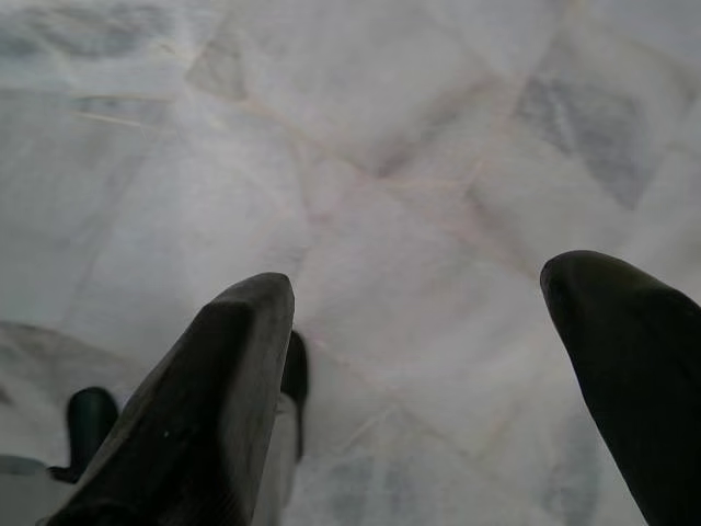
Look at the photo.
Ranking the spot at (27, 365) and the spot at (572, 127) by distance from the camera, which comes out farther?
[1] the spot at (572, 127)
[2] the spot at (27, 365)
1
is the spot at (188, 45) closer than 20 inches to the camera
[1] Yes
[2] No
2
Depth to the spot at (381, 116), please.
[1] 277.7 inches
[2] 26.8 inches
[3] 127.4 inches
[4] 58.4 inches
2
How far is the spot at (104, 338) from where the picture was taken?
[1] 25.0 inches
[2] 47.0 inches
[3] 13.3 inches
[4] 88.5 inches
1
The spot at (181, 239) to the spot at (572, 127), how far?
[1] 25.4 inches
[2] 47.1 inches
1
